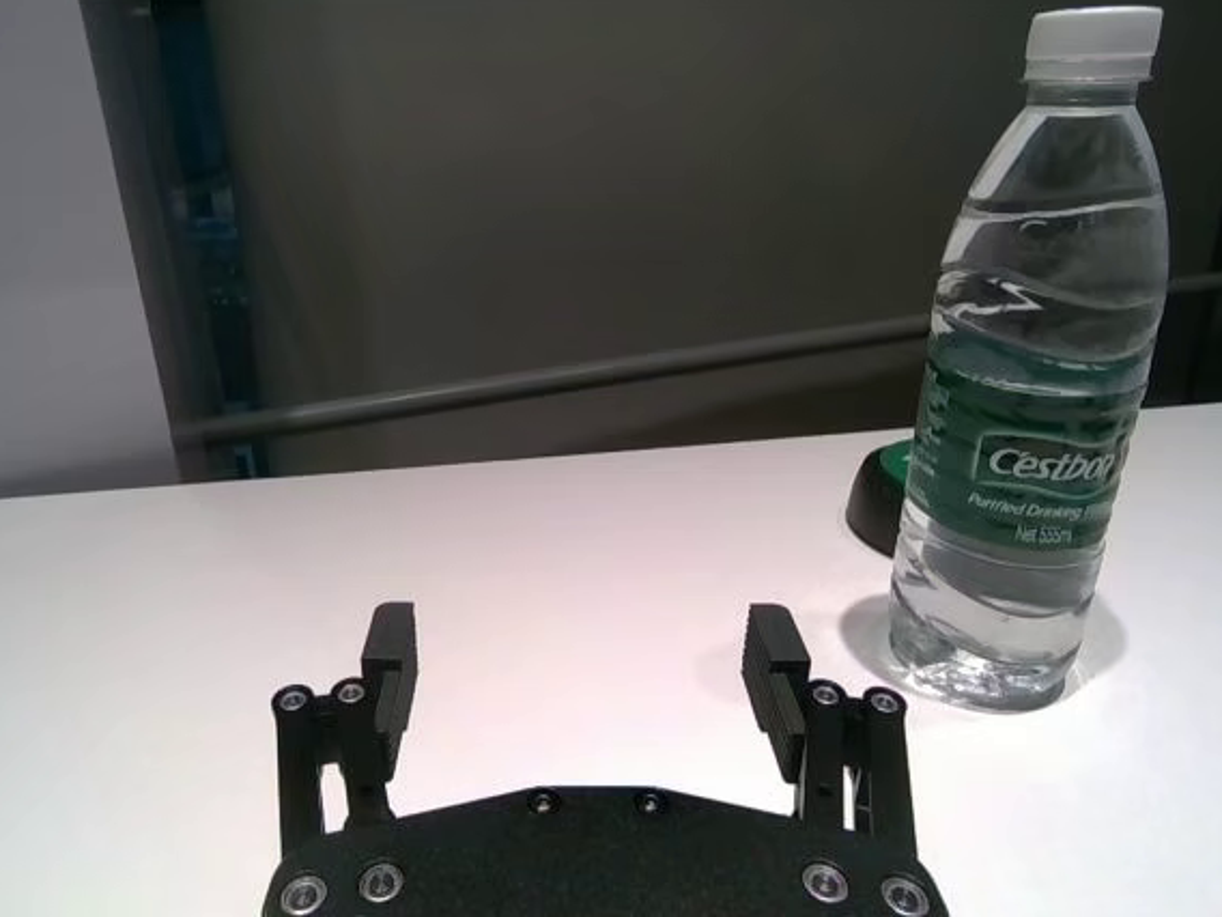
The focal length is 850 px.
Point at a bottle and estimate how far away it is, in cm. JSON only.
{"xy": [1053, 265], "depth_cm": 23.3}
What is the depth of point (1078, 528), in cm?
25.4
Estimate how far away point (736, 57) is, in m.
0.80
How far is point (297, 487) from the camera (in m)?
0.45
